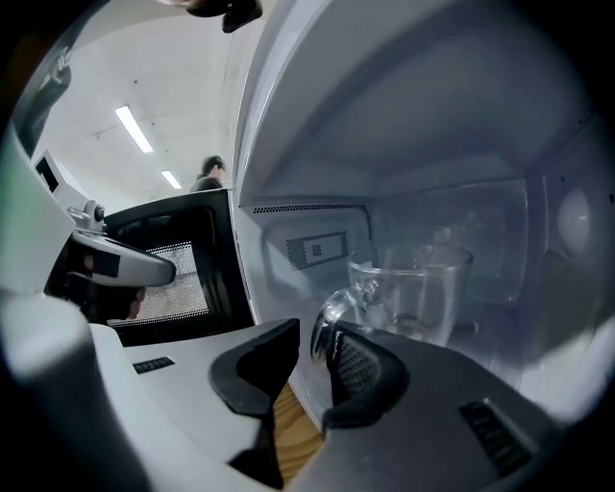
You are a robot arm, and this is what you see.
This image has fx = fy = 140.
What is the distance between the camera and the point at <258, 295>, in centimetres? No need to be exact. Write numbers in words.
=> Twenty centimetres
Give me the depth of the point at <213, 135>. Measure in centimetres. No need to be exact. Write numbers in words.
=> Two hundred fifty-eight centimetres
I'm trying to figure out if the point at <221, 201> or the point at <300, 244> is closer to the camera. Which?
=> The point at <221, 201>
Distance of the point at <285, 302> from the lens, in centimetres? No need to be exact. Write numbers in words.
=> Twenty-three centimetres
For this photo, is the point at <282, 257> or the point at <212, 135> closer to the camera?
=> The point at <282, 257>
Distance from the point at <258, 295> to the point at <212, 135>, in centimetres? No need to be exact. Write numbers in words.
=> Four hundred thirty-two centimetres
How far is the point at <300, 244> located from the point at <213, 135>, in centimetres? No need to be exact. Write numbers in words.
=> Four hundred twenty-six centimetres
